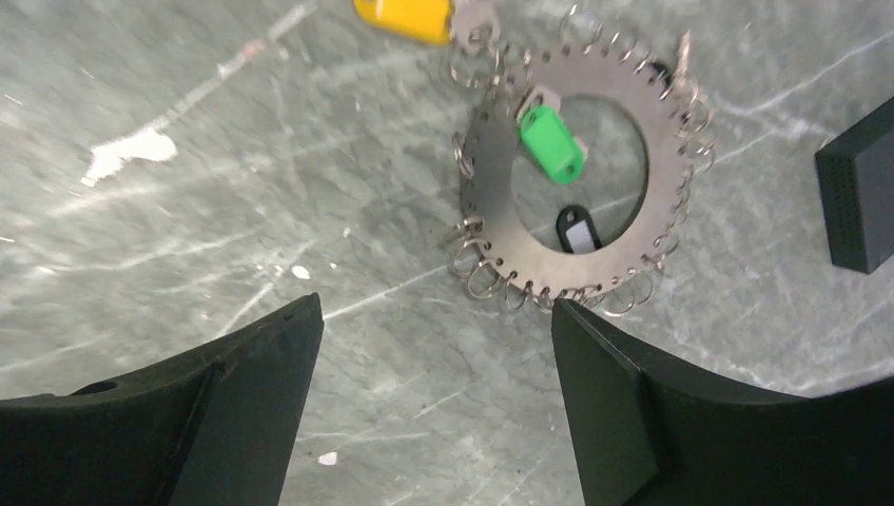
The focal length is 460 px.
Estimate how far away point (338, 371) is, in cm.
23.6
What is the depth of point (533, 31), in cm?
22.7
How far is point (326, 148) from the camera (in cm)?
20.8
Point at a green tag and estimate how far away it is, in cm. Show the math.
Position in the image: (550, 142)
Edge pixels: (535, 157), (570, 131)
Size in the image = √((570 - 535)² + (157 - 131)²) = 44 px
Real size ≈ 2.3 cm
Distance = focal length × real size / size in the image = 460 × 2.3 / 44 = 24.0 cm
